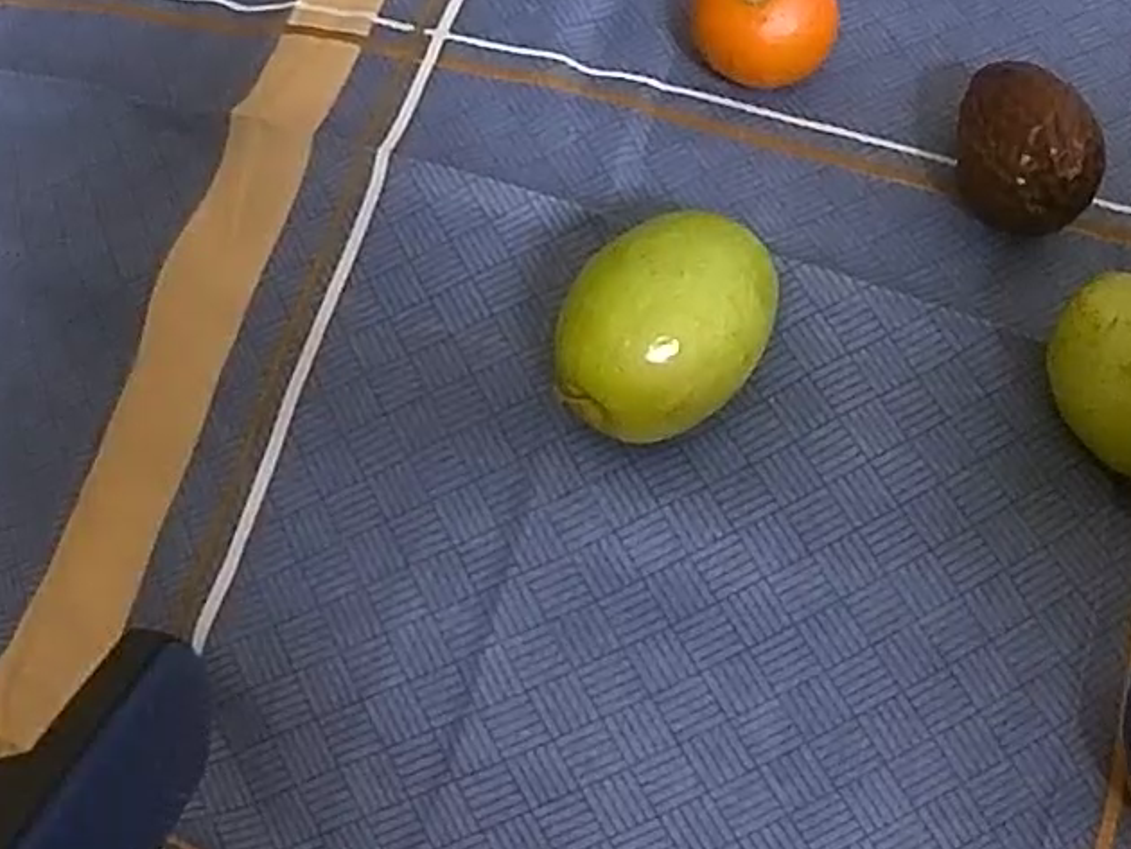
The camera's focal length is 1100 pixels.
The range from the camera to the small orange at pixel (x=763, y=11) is 24.8 centimetres.
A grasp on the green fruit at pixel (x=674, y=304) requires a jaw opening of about 3.8 centimetres.
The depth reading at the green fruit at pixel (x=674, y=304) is 20.9 centimetres.
